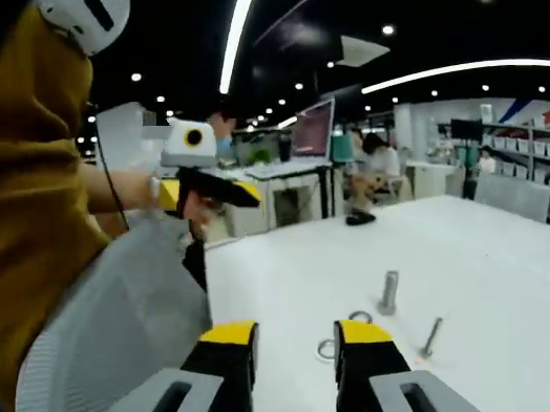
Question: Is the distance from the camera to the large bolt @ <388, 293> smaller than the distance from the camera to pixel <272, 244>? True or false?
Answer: True

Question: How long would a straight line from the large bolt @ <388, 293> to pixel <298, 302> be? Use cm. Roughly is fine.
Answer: Close to 11 cm.

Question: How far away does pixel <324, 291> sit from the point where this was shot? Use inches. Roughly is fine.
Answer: That's 11 in.

